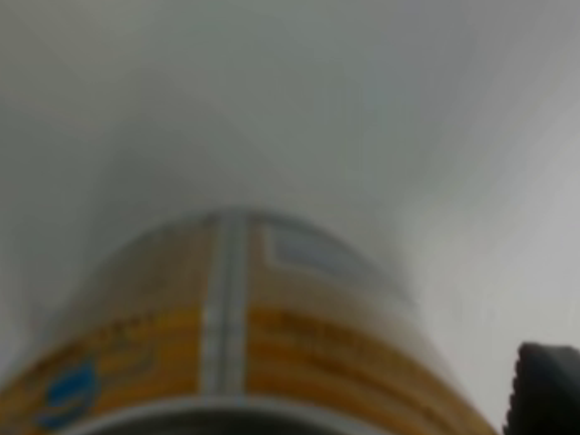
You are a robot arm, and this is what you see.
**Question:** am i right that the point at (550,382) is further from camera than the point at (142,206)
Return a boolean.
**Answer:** false

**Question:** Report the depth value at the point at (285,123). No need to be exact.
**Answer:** about 16 centimetres

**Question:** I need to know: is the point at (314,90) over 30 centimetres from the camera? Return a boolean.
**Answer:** false

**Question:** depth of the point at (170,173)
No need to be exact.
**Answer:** about 16 centimetres

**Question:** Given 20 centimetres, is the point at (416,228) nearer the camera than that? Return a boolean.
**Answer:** true

